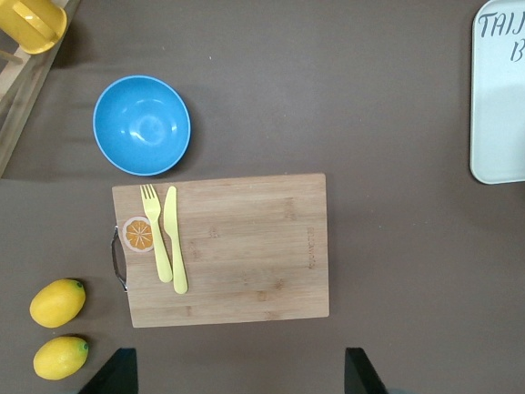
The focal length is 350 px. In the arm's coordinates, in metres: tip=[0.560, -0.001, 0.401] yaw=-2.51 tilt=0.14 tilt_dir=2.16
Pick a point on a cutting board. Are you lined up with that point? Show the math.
Cutting board: at (254, 232)
Where the gripper would land: (258, 205)
Gap right in the picture ≈ -0.007 m
Gap up in the picture ≈ -0.043 m
Picture right, in the arm's axes = (cos(yaw), sin(yaw)) = (cos(-2.51), sin(-2.51)) = (-0.807, -0.590)
Picture up, in the arm's axes = (-sin(yaw), cos(yaw)) = (0.590, -0.807)
Move = gap right × picture right + gap up × picture up = -0.007 × (-0.807, -0.590) + (-0.043) × (0.590, -0.807) = (-0.020, 0.039) m
New position = tip + move = (0.560, -0.001) + (-0.020, 0.039) = (0.540, 0.038) m
Distance to move = √((-0.020)² + 0.039²) = 0.044 m
Lined up (within 0.02 m)? 0.044 ≥ 0.02, so no
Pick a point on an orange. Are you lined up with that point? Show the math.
Orange: at (136, 231)
Where the gripper would land: (258, 205)
Gap right in the picture ≈ -0.190 m
Gap up in the picture ≈ -0.037 m
Picture right, in the arm's axes = (cos(yaw), sin(yaw)) = (cos(-2.51), sin(-2.51)) = (-0.807, -0.590)
Picture up, in the arm's axes = (-sin(yaw), cos(yaw)) = (0.590, -0.807)
Move = gap right × picture right + gap up × picture up = -0.190 × (-0.807, -0.590) + (-0.037) × (0.590, -0.807) = (0.132, 0.142) m
New position = tip + move = (0.560, -0.001) + (0.132, 0.142) = (0.692, 0.141) m
Distance to move = √(0.132² + 0.142²) = 0.194 m
Lined up (within 0.02 m)? 0.194 ≥ 0.02, so no
